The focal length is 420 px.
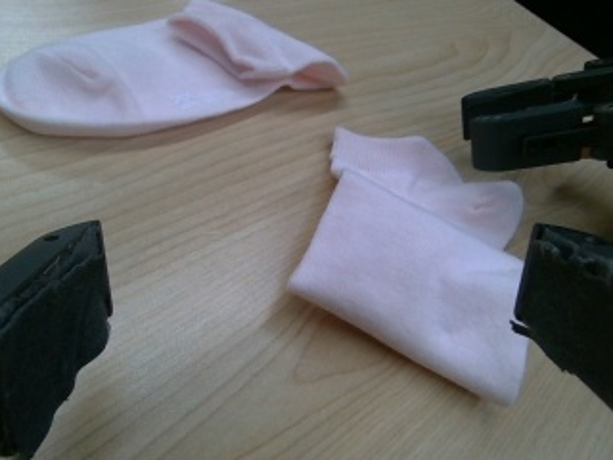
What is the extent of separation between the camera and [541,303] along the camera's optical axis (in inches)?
3.26

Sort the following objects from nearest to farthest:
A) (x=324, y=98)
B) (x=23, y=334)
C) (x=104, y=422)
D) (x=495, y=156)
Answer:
(x=23, y=334) → (x=104, y=422) → (x=495, y=156) → (x=324, y=98)

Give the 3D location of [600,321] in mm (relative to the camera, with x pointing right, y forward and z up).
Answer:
(48, 73, -15)

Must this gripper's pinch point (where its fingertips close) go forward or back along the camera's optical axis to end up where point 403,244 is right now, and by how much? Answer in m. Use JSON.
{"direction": "forward", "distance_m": 0.036}

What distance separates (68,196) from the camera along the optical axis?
13.8cm

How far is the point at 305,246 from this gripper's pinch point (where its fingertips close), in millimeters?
49

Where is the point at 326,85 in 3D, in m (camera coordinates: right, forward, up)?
(0.010, 0.225, 0.078)

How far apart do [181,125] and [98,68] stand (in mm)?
39

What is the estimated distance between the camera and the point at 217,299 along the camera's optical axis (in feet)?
0.45

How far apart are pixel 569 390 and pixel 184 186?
169 millimetres

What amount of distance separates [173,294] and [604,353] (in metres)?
0.11

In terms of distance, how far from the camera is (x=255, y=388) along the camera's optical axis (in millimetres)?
124

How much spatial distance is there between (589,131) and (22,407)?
19.9 cm

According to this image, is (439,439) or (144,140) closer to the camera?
(439,439)

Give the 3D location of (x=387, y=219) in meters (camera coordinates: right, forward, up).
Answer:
(0.029, 0.154, 0.004)

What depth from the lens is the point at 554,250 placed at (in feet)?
0.26

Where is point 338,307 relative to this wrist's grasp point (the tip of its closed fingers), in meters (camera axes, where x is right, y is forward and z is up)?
(0.011, 0.024, -0.018)

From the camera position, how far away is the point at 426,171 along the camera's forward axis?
0.696 feet

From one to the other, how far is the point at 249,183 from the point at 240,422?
0.306 ft

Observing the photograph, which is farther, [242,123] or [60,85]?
[242,123]

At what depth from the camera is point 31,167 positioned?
139 millimetres

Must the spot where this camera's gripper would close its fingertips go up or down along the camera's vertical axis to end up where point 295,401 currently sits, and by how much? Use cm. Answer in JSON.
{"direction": "down", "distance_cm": 4.4}

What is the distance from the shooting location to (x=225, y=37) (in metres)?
0.20

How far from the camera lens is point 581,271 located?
0.244ft

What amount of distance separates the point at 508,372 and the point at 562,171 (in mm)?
182

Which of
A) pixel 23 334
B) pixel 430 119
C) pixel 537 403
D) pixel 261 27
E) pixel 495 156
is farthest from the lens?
pixel 430 119

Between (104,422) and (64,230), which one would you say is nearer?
(64,230)
